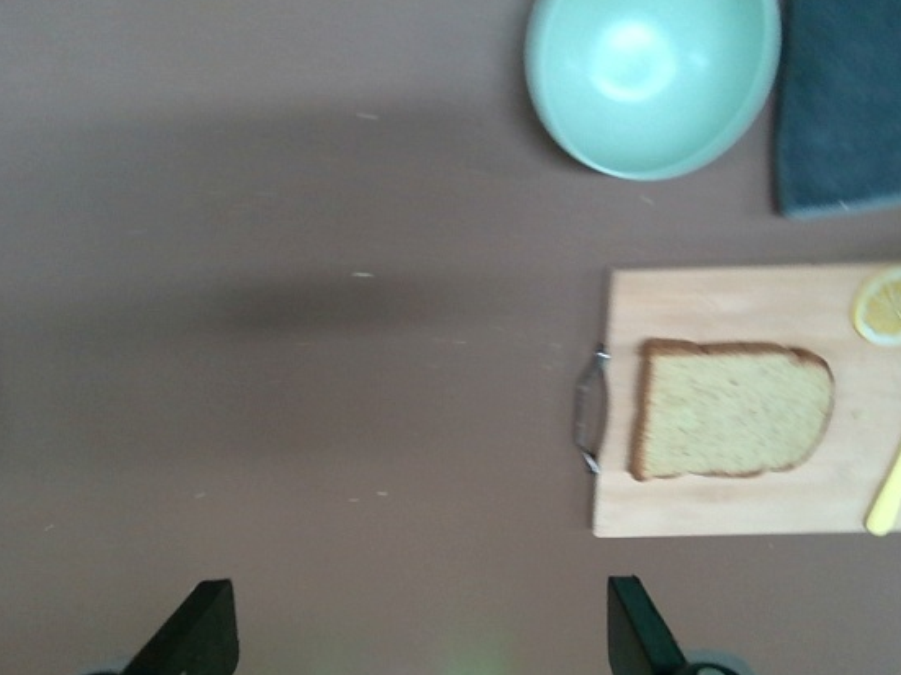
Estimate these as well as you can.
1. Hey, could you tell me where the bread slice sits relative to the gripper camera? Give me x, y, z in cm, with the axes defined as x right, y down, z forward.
21.3, 3.9, 48.2
